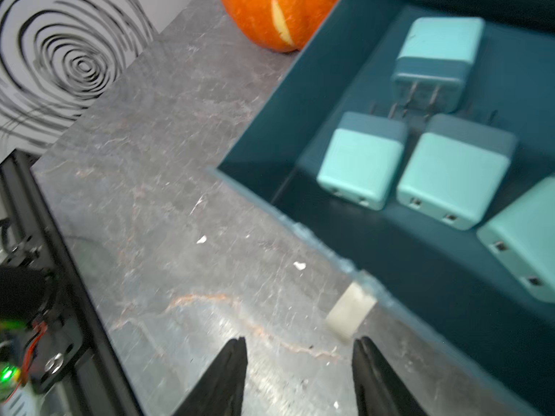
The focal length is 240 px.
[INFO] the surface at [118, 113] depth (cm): 43
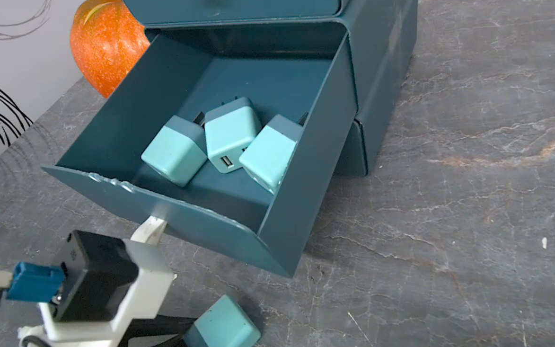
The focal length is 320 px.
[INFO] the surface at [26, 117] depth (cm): 68
